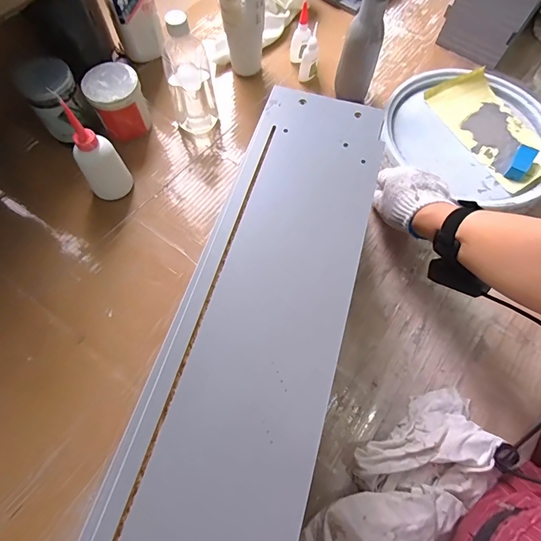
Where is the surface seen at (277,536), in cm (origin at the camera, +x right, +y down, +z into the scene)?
(0.8, 29.6, 40.6)

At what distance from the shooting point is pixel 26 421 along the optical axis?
52.5cm

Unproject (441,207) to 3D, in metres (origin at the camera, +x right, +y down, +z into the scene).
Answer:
(0.212, -0.078, 0.451)

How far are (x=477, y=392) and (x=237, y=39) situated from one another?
667 millimetres

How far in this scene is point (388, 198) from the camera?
1.658 ft

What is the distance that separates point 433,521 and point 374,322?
23.1cm

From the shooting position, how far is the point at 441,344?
50.2cm

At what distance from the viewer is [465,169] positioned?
600 millimetres

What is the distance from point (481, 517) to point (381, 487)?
3.86 inches

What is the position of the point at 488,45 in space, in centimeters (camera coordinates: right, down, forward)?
(43.2, -44.5, 72.0)

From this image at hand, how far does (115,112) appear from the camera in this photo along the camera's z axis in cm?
57.9

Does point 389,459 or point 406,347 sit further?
point 406,347

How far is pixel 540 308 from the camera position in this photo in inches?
13.01

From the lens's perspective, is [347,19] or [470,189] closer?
[470,189]

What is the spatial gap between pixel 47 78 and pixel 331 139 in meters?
0.458

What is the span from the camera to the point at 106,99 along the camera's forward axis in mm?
555

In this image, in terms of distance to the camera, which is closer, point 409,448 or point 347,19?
point 409,448

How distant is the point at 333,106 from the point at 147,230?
1.078 feet

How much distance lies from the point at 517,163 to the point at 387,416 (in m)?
0.441

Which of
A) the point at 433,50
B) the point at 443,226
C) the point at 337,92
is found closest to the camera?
the point at 443,226

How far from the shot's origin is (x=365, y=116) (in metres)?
0.400

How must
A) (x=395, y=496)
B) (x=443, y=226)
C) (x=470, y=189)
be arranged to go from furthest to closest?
(x=470, y=189)
(x=443, y=226)
(x=395, y=496)

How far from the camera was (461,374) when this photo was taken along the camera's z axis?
1.608 feet
